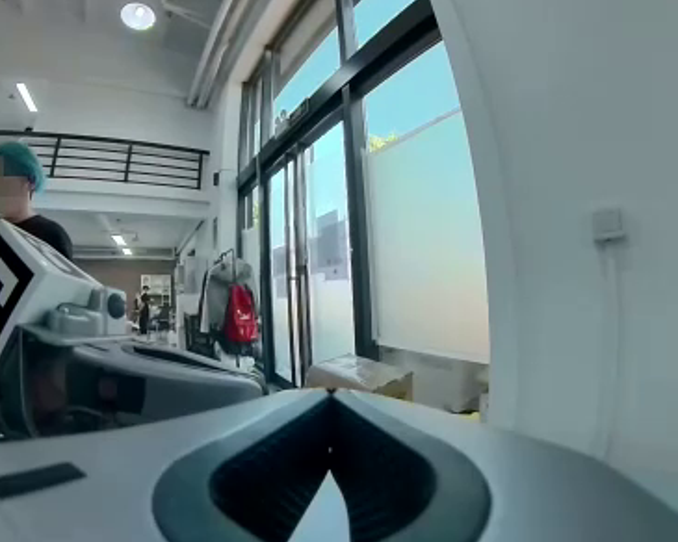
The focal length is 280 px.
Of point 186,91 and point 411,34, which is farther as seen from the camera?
point 186,91

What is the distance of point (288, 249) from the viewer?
258.7 centimetres

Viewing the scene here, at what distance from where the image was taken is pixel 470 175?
3.970 feet

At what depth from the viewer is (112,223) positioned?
404.6 centimetres

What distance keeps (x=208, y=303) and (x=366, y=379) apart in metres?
2.253

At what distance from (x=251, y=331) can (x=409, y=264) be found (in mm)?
1894

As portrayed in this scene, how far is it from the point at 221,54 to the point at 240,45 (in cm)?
41.5

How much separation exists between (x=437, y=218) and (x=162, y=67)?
5.451 meters

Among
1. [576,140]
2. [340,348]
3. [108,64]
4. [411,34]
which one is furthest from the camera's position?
[108,64]

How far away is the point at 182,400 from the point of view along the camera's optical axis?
12.6cm

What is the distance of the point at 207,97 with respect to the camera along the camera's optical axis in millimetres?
4301

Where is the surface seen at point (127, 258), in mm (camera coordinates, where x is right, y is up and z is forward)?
(-4321, 198, 4895)

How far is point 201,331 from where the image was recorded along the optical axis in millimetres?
3013

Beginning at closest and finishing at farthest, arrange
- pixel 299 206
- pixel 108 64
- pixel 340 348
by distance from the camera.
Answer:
pixel 340 348, pixel 299 206, pixel 108 64

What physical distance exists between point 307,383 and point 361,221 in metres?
1.043

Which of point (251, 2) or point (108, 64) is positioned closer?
point (251, 2)

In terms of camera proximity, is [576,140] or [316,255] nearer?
[576,140]

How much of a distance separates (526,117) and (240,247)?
3.851 meters

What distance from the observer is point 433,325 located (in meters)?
1.442

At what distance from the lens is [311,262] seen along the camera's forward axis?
7.722ft

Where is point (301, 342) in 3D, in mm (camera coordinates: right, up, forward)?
(-329, -639, 2443)

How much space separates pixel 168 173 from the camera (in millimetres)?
4079

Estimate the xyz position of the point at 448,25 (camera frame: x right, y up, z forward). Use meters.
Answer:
(0.452, 0.996, 0.855)
